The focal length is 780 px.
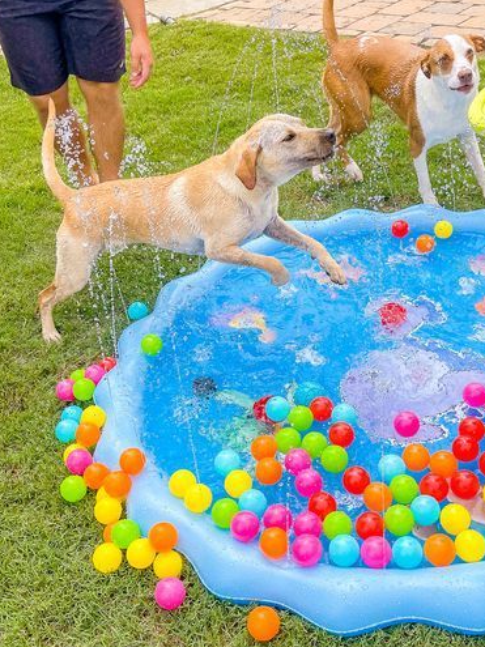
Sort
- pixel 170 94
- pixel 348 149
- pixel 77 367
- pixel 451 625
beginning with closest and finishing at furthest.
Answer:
pixel 451 625
pixel 77 367
pixel 348 149
pixel 170 94

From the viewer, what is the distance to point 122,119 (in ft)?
14.7

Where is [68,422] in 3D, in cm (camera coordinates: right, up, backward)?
(-77, -44, -350)

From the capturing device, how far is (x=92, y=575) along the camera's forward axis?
288 centimetres

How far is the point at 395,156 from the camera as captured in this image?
5477mm

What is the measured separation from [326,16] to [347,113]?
24.3 inches

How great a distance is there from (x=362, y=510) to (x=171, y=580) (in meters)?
0.79

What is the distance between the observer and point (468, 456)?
3060mm

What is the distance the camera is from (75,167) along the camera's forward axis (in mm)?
4885

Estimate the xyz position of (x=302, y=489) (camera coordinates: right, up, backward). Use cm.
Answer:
(24, -65, -304)

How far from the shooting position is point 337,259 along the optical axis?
447 cm

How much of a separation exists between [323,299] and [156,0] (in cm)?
678

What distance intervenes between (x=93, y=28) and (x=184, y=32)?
173 inches

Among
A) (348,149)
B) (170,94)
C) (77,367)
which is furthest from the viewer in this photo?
(170,94)

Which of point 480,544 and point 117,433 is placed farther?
point 117,433

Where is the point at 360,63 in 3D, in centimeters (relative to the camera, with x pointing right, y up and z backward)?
(76, 168, -497)

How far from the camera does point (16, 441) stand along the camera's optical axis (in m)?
3.57

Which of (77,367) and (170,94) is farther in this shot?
(170,94)

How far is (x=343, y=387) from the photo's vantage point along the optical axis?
362 centimetres

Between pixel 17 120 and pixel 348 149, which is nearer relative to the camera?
pixel 348 149

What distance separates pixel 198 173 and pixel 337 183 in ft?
5.41

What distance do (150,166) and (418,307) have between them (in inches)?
101

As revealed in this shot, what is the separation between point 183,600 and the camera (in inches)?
107
